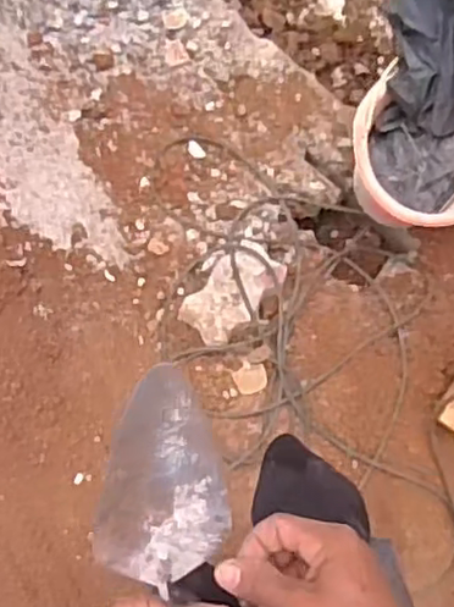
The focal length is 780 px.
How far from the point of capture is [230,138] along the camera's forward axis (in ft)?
5.064

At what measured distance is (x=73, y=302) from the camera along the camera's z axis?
133.0 cm

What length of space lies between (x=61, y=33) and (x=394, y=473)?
3.302ft

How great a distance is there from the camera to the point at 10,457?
48.97 inches

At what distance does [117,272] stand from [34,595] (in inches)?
22.21

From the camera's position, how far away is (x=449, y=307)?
55.06 inches

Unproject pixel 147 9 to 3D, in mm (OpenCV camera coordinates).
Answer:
(-155, -563, 1549)

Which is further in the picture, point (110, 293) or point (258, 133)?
point (258, 133)

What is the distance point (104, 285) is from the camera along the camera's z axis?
1.365m

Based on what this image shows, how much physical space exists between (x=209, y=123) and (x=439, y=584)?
36.75 inches

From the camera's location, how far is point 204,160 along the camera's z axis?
4.984 ft

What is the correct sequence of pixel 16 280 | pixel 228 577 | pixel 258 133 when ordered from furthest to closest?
pixel 258 133 > pixel 16 280 > pixel 228 577

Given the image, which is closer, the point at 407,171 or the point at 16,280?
the point at 16,280

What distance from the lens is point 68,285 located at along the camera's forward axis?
4.377 ft

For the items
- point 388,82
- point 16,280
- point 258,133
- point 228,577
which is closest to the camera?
point 228,577

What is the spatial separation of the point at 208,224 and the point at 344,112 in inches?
14.20

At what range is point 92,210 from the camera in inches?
55.04

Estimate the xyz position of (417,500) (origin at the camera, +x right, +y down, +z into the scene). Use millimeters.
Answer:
(300, 309, 1220)

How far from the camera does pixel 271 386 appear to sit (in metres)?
1.334

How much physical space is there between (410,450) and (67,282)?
63.0 cm

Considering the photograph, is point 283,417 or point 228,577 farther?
point 283,417

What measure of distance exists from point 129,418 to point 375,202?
1071 mm

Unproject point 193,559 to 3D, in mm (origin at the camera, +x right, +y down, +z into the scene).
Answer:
(-22, 166, 493)
